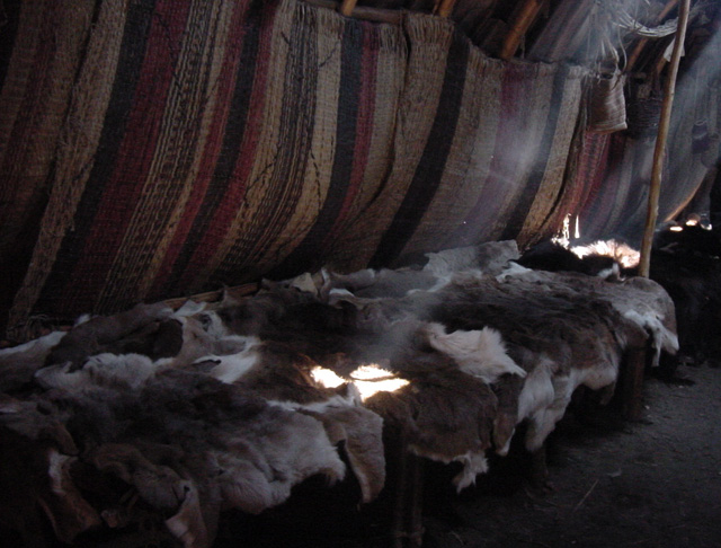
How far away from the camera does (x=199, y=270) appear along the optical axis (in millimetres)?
2500

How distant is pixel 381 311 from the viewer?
251 cm

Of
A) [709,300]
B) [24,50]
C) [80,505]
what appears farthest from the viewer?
[709,300]

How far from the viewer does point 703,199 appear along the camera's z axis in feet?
23.1

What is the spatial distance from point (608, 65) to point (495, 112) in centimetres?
172

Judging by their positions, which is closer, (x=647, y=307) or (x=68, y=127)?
(x=68, y=127)

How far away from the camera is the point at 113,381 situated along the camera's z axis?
1.56 meters

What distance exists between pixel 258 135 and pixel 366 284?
3.24 ft

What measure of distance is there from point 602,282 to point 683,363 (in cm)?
99

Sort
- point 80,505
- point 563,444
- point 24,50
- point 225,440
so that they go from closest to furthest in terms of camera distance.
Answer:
1. point 80,505
2. point 225,440
3. point 24,50
4. point 563,444

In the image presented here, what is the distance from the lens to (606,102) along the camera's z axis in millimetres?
3955

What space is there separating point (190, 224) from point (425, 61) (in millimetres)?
1404

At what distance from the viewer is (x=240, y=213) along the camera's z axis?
8.05 ft

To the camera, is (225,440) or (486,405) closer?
(225,440)

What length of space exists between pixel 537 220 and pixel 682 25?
1.45m

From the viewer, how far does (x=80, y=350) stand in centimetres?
175

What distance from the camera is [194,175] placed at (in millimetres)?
2199

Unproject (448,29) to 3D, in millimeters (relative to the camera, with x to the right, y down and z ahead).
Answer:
(434, -1197, 3016)

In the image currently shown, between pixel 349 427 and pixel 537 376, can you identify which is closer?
pixel 349 427

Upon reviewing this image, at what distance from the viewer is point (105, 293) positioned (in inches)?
85.4

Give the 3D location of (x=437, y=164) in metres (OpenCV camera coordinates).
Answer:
(0.40, -0.58, 3.22)

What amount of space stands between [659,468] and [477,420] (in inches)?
47.0

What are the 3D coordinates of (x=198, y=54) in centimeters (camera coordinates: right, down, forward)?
(-55, -74, 208)
